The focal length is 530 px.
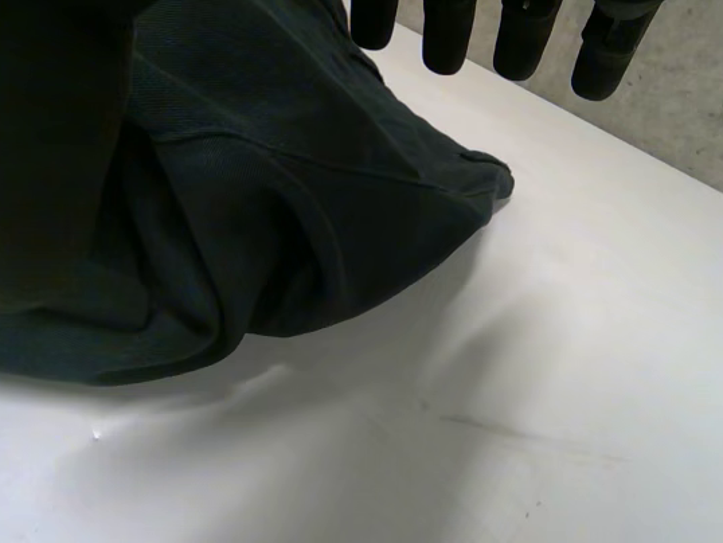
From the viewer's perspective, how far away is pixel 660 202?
516 mm

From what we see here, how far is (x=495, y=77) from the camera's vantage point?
0.65 metres

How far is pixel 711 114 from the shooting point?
54.9cm

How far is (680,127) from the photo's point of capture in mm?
570

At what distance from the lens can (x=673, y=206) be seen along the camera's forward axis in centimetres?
51.5

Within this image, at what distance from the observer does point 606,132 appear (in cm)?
61.4

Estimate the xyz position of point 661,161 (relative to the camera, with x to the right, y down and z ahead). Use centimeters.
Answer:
(33.0, -12.1, 58.3)

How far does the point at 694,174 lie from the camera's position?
22.64 inches

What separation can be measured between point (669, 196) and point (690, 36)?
0.17 meters

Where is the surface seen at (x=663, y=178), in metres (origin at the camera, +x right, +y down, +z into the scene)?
(0.315, -0.098, 0.555)

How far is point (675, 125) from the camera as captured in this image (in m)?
0.57

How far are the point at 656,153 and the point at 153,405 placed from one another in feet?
1.89

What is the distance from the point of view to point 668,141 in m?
0.58

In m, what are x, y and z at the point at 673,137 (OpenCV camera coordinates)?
(0.340, -0.146, 0.576)

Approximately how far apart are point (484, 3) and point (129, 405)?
0.62 m
